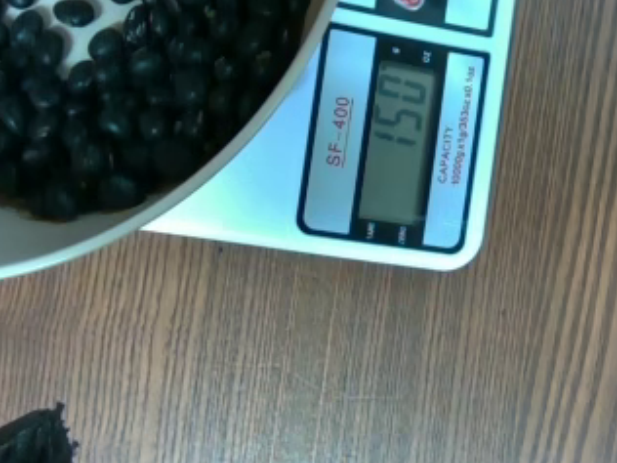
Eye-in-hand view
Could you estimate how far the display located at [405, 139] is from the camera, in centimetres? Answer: Around 20.2 cm.
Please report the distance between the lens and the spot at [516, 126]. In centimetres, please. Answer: Around 21.5 cm.
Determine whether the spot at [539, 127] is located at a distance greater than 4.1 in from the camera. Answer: Yep.
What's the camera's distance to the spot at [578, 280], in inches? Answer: Around 8.4 in.
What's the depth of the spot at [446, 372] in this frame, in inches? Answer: Around 8.6 in.
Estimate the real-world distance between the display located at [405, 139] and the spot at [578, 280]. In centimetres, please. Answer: Around 8.0 cm.
